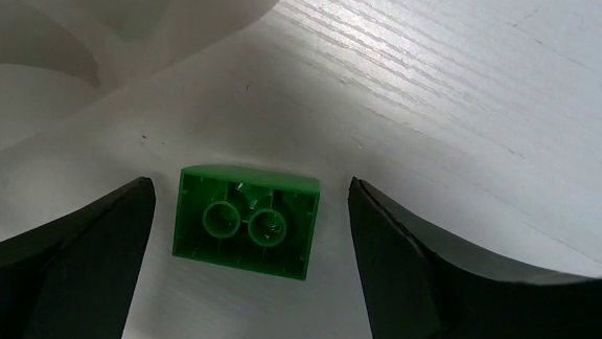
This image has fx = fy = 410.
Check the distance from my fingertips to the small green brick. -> 1.2 centimetres
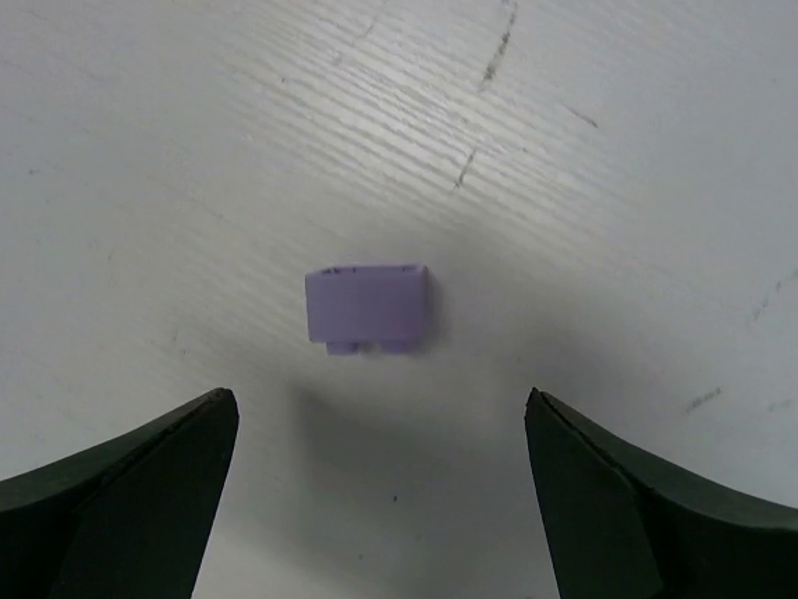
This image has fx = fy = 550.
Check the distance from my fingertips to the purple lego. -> 2.8 centimetres
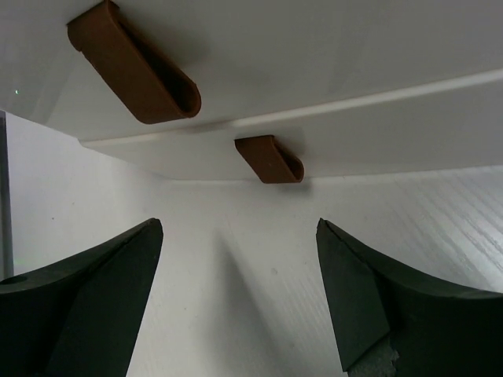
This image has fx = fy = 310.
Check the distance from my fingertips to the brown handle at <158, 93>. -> 7.9 centimetres
